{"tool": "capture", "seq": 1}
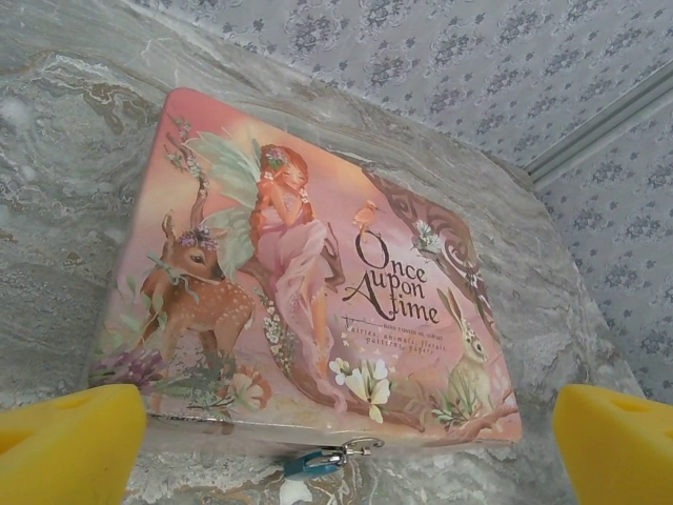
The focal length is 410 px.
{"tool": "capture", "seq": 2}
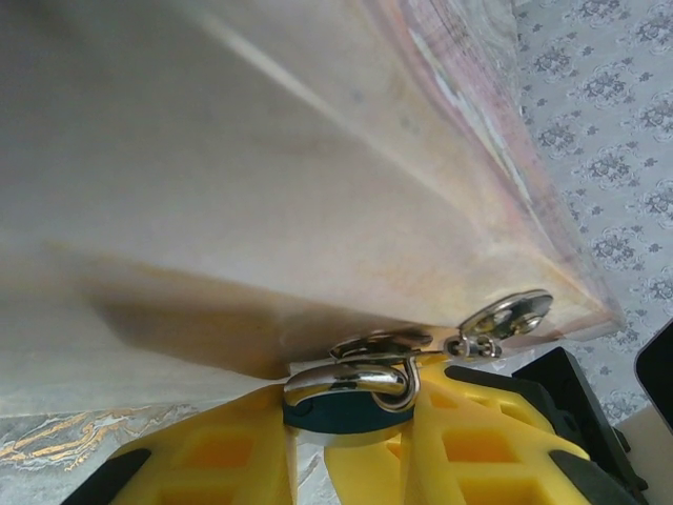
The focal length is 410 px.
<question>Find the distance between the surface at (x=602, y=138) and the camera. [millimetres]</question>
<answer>586 mm</answer>
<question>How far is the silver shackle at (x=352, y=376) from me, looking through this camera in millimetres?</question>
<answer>78 mm</answer>
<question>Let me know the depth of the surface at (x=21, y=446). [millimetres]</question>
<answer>126 mm</answer>
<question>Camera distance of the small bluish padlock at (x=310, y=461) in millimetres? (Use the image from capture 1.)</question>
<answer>214 mm</answer>
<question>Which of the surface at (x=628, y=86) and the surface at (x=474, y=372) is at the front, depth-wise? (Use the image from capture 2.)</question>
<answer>The surface at (x=474, y=372)</answer>
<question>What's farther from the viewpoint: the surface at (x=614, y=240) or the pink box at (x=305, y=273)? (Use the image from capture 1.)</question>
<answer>The surface at (x=614, y=240)</answer>
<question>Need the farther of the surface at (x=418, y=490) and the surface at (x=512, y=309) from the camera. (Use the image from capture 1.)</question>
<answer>The surface at (x=512, y=309)</answer>
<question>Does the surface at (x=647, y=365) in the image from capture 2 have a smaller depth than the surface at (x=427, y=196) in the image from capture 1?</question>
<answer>Yes</answer>
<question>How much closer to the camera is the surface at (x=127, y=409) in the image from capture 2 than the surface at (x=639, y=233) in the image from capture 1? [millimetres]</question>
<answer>525 mm</answer>
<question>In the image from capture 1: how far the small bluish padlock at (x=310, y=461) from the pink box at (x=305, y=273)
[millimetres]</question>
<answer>98 mm</answer>
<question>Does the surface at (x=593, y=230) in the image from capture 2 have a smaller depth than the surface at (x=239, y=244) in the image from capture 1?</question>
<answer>No</answer>
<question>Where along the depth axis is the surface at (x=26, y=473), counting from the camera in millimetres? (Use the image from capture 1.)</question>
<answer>62 mm</answer>
